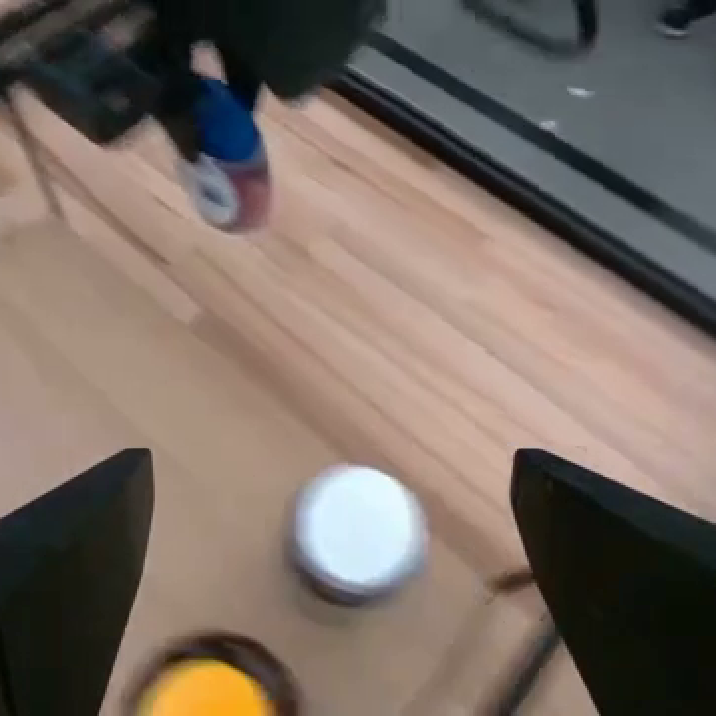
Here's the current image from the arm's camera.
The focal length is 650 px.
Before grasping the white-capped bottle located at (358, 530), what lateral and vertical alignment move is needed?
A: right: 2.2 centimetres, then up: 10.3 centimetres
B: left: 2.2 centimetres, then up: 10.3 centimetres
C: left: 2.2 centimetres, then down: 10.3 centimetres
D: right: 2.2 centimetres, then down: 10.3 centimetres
D
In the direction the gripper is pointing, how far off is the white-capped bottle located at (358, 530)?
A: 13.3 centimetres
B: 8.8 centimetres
A
